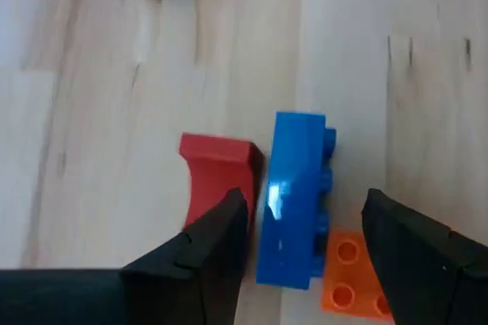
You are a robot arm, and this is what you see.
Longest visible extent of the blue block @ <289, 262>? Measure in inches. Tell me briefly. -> In the real world, the longest dimension of the blue block @ <289, 262> is about 2.5 in.
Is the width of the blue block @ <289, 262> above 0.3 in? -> yes
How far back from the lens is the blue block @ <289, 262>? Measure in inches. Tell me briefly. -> From the lens, the blue block @ <289, 262> is about 4.4 in away.
